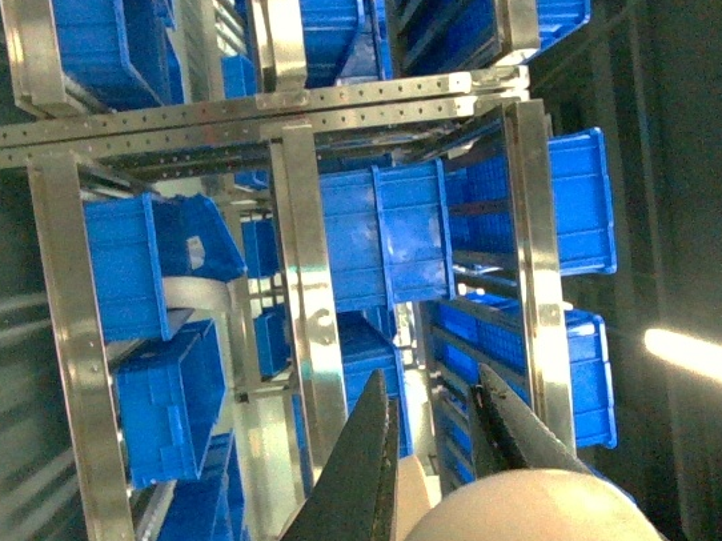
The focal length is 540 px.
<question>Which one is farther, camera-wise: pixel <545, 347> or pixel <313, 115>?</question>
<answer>pixel <313, 115></answer>
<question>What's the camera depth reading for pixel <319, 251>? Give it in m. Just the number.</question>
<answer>1.28</answer>
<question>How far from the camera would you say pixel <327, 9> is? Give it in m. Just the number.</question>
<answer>1.34</answer>
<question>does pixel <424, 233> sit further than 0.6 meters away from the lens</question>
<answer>yep</answer>
